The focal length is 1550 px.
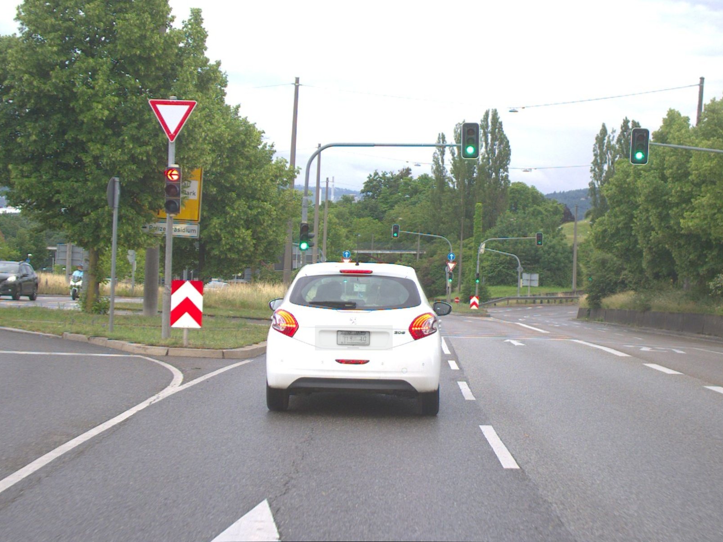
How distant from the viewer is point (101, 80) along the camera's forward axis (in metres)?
37.5

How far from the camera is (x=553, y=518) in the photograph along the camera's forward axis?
915 centimetres

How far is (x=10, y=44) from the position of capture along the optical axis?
38681 millimetres

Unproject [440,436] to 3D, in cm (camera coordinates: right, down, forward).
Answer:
(69, 144, 1361)

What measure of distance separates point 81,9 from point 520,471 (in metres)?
28.7

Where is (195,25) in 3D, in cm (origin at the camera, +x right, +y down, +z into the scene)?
(-421, -621, 3928)

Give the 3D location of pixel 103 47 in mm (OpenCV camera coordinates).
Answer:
(-6645, -5709, 39740)

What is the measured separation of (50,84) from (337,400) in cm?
2388

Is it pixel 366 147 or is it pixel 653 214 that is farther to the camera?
pixel 653 214

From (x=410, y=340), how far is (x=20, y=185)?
88.7ft

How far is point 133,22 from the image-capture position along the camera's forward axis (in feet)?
122

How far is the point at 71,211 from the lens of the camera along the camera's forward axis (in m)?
38.0

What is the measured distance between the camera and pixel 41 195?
37160 mm

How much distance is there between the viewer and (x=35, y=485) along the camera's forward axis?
1011 centimetres

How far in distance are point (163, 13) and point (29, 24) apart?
320 centimetres

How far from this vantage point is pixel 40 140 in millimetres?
37484

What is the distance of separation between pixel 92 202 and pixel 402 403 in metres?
24.0

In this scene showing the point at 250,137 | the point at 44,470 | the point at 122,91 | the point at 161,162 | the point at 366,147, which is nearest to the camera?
the point at 44,470

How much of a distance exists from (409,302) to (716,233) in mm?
50474

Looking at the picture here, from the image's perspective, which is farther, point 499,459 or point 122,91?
point 122,91

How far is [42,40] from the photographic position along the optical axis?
1455 inches

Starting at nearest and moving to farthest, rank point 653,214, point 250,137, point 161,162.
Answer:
1. point 161,162
2. point 250,137
3. point 653,214
